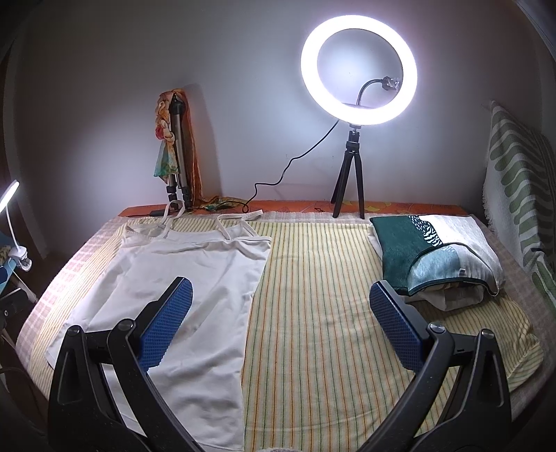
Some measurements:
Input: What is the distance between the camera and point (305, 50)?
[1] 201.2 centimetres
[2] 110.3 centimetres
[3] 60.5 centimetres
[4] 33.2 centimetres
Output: 4
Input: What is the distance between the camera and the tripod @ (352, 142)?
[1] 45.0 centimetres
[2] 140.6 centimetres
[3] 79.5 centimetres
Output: 1
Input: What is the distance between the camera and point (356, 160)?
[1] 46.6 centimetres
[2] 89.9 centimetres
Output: 1
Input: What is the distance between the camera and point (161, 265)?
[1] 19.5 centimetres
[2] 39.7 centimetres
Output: 2
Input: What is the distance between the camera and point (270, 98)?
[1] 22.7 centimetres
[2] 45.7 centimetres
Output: 2
